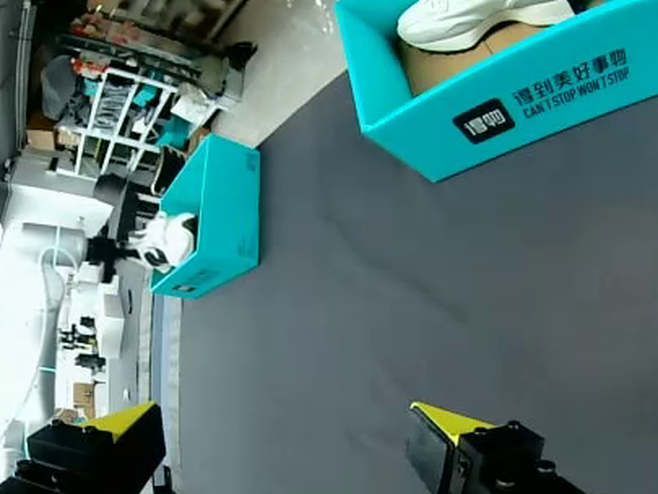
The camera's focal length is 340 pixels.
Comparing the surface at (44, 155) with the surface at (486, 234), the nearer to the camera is the surface at (486, 234).
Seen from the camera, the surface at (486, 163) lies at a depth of 37.3 cm.
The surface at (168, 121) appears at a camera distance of 352.2 cm.
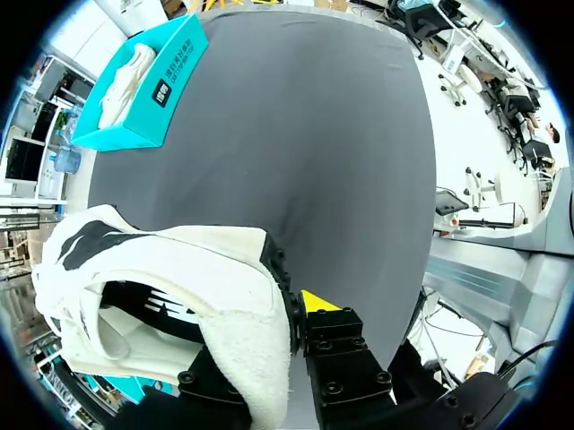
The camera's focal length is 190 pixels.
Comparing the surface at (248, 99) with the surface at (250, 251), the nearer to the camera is the surface at (250, 251).
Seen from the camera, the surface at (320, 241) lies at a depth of 35.2 cm.
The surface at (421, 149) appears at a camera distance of 35.0 cm.
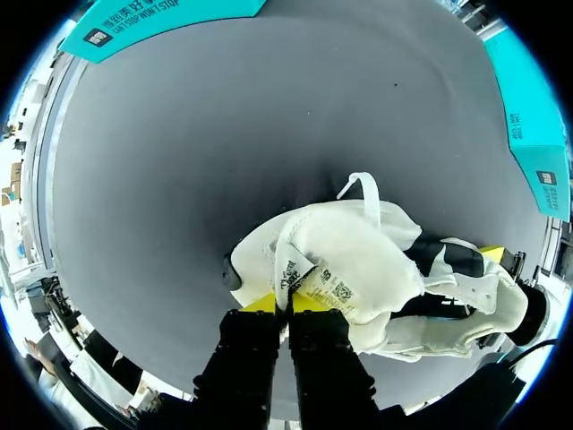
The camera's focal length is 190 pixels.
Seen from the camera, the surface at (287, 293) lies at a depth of 9.9 cm.
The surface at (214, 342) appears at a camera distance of 18.8 cm.
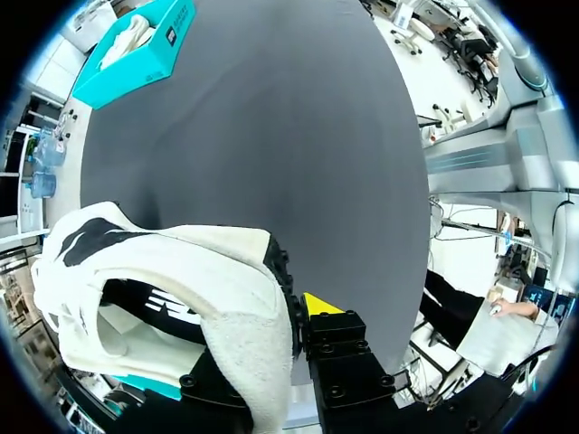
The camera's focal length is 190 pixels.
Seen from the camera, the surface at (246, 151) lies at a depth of 35.1 cm.
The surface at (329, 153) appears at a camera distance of 37.2 cm.
